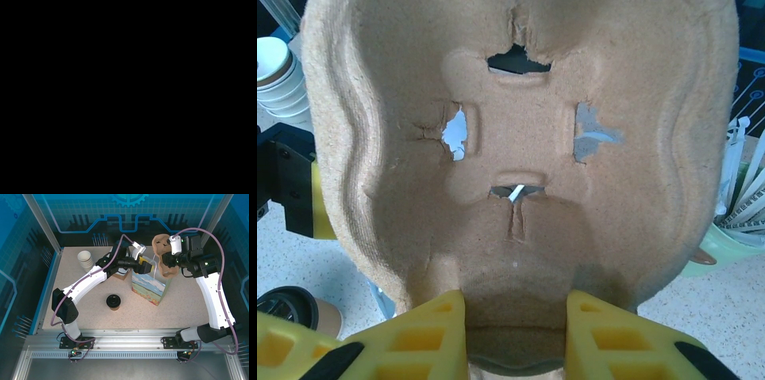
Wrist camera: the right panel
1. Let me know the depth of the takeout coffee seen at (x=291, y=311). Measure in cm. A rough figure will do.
Its depth is about 36 centimetres.
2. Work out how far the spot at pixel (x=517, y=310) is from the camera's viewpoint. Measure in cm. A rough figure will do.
The spot at pixel (x=517, y=310) sits about 9 centimetres away.
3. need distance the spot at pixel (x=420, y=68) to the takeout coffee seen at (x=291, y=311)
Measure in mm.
Around 392 millimetres, point to point.
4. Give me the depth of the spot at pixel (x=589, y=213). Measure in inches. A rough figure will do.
4 inches, roughly.
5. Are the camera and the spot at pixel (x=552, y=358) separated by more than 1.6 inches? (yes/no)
yes
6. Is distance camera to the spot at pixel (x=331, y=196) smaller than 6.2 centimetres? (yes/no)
no
